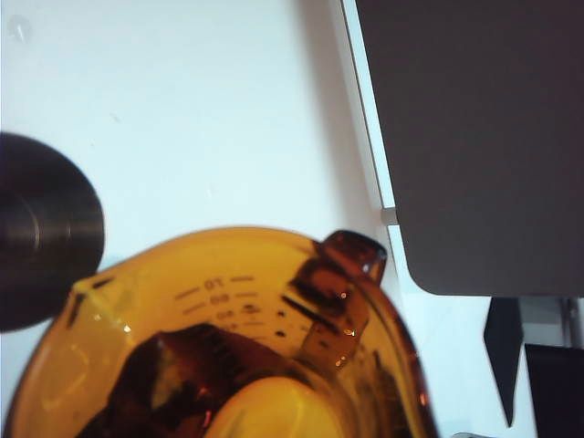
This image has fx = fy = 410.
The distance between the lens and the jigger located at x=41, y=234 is 95mm.
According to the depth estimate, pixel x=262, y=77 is 361mm from the camera.
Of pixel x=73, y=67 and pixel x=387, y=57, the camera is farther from pixel x=387, y=57.
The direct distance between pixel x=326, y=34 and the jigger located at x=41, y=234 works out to 425mm.
